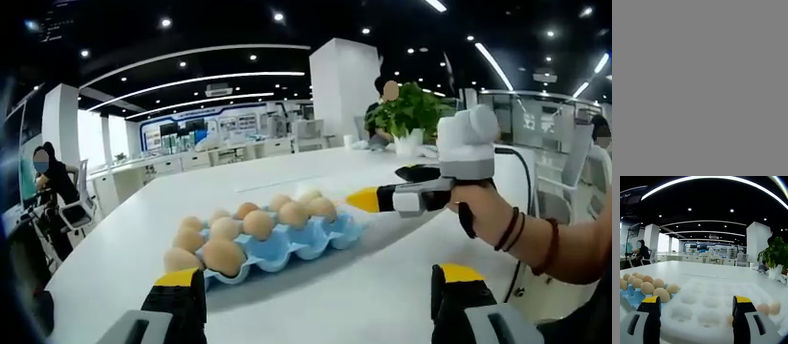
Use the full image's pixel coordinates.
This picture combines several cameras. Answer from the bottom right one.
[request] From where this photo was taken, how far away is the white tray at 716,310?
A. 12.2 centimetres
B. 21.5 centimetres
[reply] A
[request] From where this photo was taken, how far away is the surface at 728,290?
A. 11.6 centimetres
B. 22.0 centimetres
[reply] B
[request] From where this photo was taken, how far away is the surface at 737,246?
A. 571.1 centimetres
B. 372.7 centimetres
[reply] A
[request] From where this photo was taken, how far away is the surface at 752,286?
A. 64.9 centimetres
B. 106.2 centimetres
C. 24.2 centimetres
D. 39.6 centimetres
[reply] C
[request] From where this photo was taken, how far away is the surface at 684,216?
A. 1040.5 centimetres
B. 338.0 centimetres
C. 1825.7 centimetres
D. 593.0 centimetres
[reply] B
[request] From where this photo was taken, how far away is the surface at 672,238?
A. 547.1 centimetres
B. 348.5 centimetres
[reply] A
